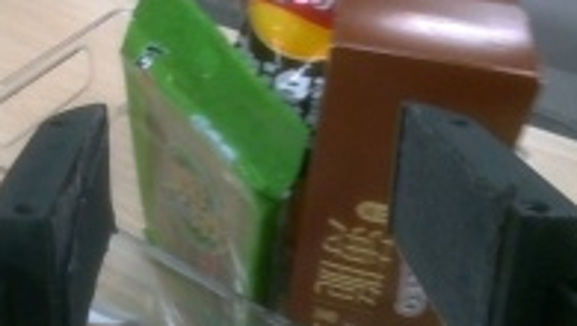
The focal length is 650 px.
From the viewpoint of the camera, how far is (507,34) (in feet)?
0.594

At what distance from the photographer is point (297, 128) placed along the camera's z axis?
0.197 metres

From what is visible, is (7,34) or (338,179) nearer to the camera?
(338,179)

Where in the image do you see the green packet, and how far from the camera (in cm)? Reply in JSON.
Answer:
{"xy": [205, 143], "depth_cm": 22.9}

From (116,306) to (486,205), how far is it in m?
0.271

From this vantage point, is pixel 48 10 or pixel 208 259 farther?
pixel 48 10

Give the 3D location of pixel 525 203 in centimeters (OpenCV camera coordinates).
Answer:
(2.6, 0.4, 7.6)

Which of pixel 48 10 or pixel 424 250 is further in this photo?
pixel 48 10

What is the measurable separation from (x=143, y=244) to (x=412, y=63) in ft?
0.480

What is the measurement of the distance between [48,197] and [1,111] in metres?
0.399

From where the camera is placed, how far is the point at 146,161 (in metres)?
0.296

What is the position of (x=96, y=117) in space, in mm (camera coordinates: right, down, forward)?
(-28, -7, 92)

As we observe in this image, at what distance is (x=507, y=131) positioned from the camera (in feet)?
0.582

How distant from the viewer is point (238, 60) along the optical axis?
220mm

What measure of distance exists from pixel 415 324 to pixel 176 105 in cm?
11.4

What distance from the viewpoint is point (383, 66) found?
17.1 cm

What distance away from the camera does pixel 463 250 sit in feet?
0.281

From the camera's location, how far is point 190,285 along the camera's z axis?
264mm
